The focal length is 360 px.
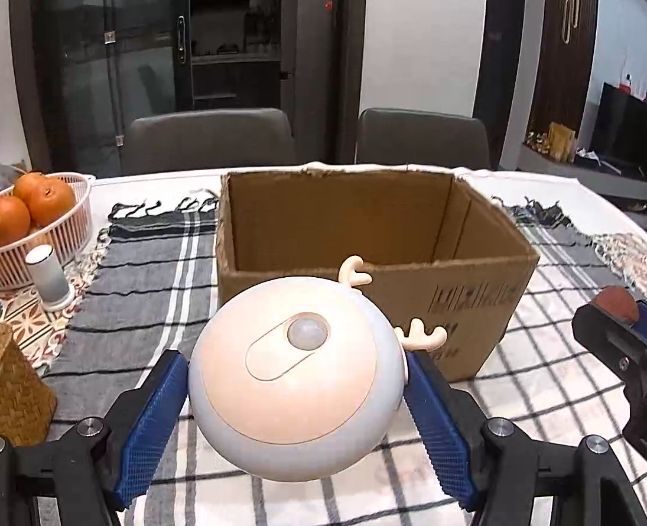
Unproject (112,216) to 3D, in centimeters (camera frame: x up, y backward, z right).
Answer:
(7.8, -52.8, -34.9)

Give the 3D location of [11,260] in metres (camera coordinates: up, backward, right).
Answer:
(0.003, -0.342, -0.401)

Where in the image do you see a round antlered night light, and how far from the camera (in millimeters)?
[299, 390], 92 millimeters

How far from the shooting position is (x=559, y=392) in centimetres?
31.1

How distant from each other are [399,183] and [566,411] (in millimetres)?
297

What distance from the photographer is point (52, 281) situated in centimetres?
33.8

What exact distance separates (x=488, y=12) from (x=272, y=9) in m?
2.077

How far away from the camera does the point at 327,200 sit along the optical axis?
343 mm

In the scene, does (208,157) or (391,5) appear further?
(391,5)

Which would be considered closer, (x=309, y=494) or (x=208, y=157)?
(x=309, y=494)

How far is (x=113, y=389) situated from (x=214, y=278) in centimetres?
18.5

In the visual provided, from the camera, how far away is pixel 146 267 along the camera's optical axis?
17.00 inches

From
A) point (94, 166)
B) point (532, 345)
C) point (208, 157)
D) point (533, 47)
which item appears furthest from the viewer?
point (533, 47)

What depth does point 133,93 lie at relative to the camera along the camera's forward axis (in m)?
1.338

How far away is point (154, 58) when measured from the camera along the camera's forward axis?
4.168 feet

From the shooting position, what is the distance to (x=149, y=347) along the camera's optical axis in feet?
1.081

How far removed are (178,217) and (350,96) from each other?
117.8 cm

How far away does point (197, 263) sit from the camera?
0.447 m

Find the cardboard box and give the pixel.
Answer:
[374,297]

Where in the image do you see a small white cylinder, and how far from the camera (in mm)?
(50,278), 335 mm
